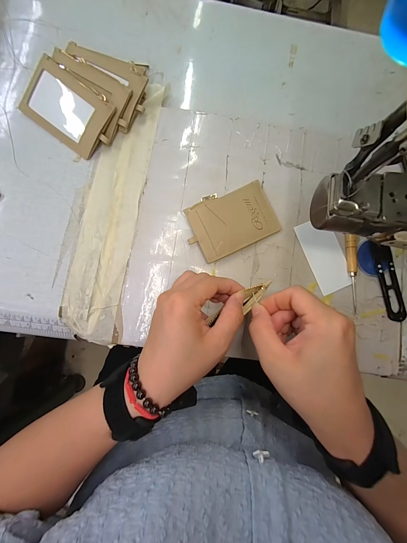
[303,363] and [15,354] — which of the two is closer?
[303,363]

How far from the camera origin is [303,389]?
7.16 inches

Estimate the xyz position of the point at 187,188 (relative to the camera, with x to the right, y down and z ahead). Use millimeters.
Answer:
(-21, -110, 322)

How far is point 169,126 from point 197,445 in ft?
1.254

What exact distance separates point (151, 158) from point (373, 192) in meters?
0.260

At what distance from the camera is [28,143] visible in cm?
31.7

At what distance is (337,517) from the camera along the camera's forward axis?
0.629ft

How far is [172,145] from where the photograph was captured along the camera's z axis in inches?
12.84

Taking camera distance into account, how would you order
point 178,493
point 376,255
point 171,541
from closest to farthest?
1. point 171,541
2. point 178,493
3. point 376,255

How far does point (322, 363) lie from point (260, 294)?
0.286ft

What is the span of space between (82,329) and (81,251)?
3.83 inches

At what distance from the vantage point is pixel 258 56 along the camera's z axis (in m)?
0.360

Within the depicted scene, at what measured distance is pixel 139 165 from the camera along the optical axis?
320 millimetres

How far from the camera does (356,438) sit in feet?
0.594

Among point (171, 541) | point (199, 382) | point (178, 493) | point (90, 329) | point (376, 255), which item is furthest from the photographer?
point (199, 382)

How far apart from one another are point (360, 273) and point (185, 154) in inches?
11.22

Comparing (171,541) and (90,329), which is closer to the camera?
(171,541)

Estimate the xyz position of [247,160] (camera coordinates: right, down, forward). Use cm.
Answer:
(6.0, -15.1, 32.9)

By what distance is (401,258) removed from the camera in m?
0.333

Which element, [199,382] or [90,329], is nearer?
[90,329]

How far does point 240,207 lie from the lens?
30.8 centimetres

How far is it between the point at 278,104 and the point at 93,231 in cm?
31.8

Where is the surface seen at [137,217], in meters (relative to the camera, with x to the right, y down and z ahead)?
(-0.086, -0.071, 0.314)
